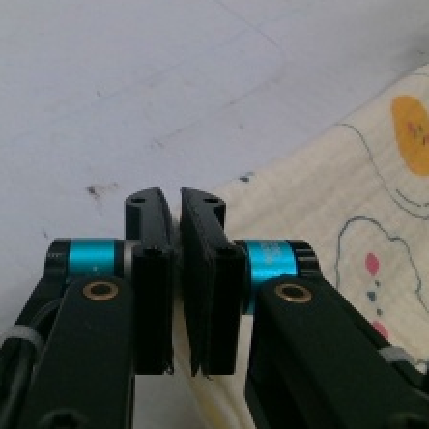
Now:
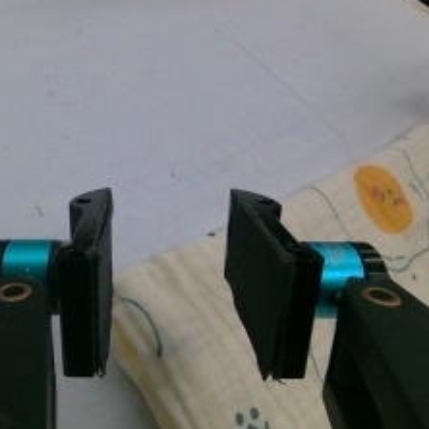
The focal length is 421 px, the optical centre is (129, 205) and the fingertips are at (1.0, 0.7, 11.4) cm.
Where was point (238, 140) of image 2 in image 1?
[168, 58]
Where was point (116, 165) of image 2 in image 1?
[42, 90]
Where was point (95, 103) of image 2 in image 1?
[21, 38]
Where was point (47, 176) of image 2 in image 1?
out of view
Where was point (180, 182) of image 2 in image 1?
[107, 100]
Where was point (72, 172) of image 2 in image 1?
out of view
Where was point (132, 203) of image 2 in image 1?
[57, 122]
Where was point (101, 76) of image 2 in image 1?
[27, 13]
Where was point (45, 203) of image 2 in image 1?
out of view
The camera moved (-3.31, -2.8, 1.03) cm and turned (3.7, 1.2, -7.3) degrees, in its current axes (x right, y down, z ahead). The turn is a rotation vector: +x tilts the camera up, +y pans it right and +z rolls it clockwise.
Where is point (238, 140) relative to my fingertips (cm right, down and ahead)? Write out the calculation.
Match in image 1: (168, 58)
Lens distortion: small
With the camera's turn undone = (168, 58) rotated by (-3.7, -1.2, 7.3) degrees = (175, 93)
Shift in x = 175 - 238 = -63 px
Pixels from centre = 175 - 129 = 46 px
Depth = (focal length · move right - pixels from centre · move ahead) / shift = (421 · (-3.31) - 46 · 1.03) / (-63) = (-1393.51 - 47.38) / (-63) = -1440.89 / (-63) = 22.9 cm
Right of the camera = (x - centre x) · depth / focal length = (238 - 129) · 22.9 / 421 = 5.9 cm
Down from the camera = (y - centre y) · depth / focal length = (140 - 205) · 22.9 / 421 = -3.5 cm
From the fingertips = (right, down, depth) - fingertips = (5.9, -3.5, 22.9) - (1.0, 0.7, 11.4) = (4.9, -4.2, 11.5) cm
Would closing now pinch that exact spot? no
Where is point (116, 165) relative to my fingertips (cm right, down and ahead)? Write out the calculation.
Match in image 1: (42, 90)
Lens distortion: small
With the camera's turn undone = (42, 90) rotated by (-3.7, -1.2, 7.3) degrees = (48, 108)
Shift in x = 48 - 116 = -68 px
Pixels from centre = 48 - 129 = -81 px
Depth = (focal length · move right - pixels from centre · move ahead) / shift = (421 · (-3.31) - (-81) · 1.03) / (-68) = (-1393.51 - (-83.43)) / (-68) = -1310.08 / (-68) = 19.3 cm
Right of the camera = (x - centre x) · depth / focal length = (116 - 129) · 19.3 / 421 = -0.6 cm
Down from the camera = (y - centre y) · depth / focal length = (165 - 205) · 19.3 / 421 = -1.8 cm
From the fingertips = (right, down, depth) - fingertips = (-0.6, -1.8, 19.3) - (1.0, 0.7, 11.4) = (-1.6, -2.5, 7.9) cm
Would closing now pinch that exact spot? no
